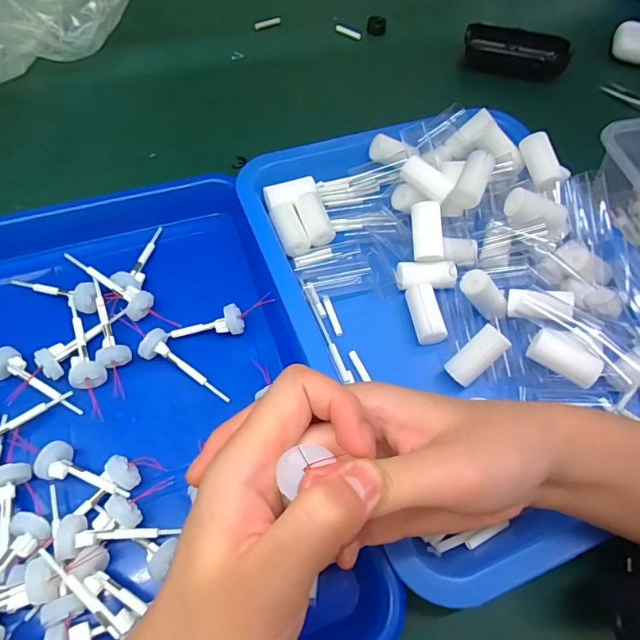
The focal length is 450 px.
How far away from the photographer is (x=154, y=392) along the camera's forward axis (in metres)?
0.290

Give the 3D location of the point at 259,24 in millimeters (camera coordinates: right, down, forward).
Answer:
(-68, -332, 505)

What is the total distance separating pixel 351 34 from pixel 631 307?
1.341 feet

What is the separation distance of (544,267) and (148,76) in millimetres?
422

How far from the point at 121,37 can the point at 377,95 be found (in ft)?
0.917

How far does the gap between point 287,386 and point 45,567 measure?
0.526 feet

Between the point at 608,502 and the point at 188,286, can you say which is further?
the point at 188,286

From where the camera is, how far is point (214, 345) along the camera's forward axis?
30.5 cm

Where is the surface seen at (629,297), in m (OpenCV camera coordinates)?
(0.216, -0.016, 0.314)

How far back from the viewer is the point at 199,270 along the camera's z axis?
34.3cm

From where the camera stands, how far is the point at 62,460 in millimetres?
254

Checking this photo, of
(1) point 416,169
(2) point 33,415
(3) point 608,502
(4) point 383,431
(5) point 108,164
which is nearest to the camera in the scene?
(4) point 383,431

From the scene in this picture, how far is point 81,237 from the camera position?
0.357 m

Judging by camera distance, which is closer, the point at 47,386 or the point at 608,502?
the point at 608,502

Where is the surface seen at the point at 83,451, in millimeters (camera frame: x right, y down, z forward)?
(-140, 78, 266)

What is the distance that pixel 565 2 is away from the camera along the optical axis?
22.57 inches

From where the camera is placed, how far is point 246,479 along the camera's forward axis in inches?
5.71

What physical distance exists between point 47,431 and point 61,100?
33.0 cm

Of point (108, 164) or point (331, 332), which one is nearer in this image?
point (331, 332)

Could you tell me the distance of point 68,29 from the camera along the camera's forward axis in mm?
428

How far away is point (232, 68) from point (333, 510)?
1.589ft

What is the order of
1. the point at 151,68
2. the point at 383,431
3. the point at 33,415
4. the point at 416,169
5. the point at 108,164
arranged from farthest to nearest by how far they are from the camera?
the point at 151,68
the point at 108,164
the point at 416,169
the point at 33,415
the point at 383,431

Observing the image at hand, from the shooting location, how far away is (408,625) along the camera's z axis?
0.790 ft
